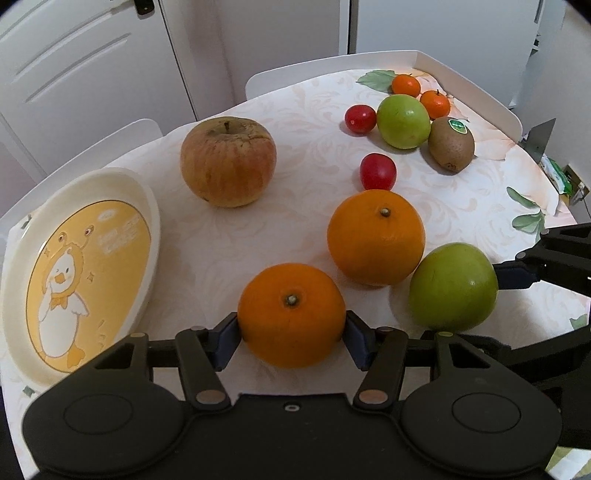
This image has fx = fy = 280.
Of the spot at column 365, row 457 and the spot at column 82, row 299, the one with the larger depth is the spot at column 82, row 299.
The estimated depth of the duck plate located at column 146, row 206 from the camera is 18.9 centimeters.
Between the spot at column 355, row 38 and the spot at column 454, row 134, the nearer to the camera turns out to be the spot at column 454, row 134.
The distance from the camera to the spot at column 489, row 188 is 21.1 centimeters.
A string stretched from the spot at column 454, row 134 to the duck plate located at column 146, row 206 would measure 27.0 centimeters.
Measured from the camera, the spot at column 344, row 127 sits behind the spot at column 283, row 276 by 12.2 centimeters.
